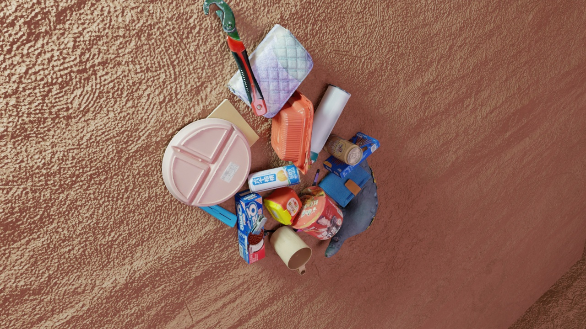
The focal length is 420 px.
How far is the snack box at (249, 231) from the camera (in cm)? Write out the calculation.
Endpoints: (248, 189), (253, 262)
True span ≈ 20.2 cm
Apparent span = √((253 − 248)² + (262 − 189)²) = 73 px
Distance = focal length × true span ÷ apparent span = 420 × 20.2 ÷ 73 = 116.2 cm
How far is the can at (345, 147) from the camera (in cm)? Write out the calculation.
Endpoints: (326, 140), (361, 159)
True span ≈ 11.0 cm
Apparent span = √((361 − 326)² + (159 − 140)²) = 40 px
Distance = focal length × true span ÷ apparent span = 420 × 11.0 ÷ 40 = 115.5 cm
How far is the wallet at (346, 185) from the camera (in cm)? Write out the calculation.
Endpoints: (360, 165), (330, 197)
True span ≈ 13.3 cm
Apparent span = √((360 − 330)² + (197 − 165)²) = 44 px
Distance = focal length × true span ÷ apparent span = 420 × 13.3 ÷ 44 = 127.0 cm
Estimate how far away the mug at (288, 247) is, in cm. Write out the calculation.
Endpoints: (271, 235), (305, 272)
True span ≈ 14.9 cm
Apparent span = √((305 − 271)² + (272 − 235)²) = 50 px
Distance = focal length × true span ÷ apparent span = 420 × 14.9 ÷ 50 = 125.2 cm
